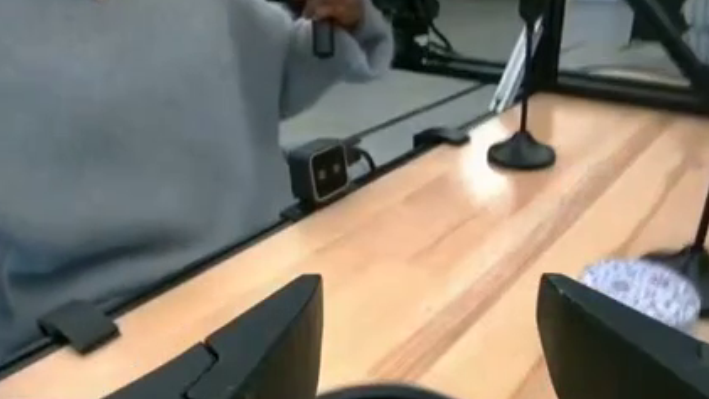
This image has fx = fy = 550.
The side-to-side move that centers the gripper on the grey sweater at pixel (88, 98) is 25 centimetres left.
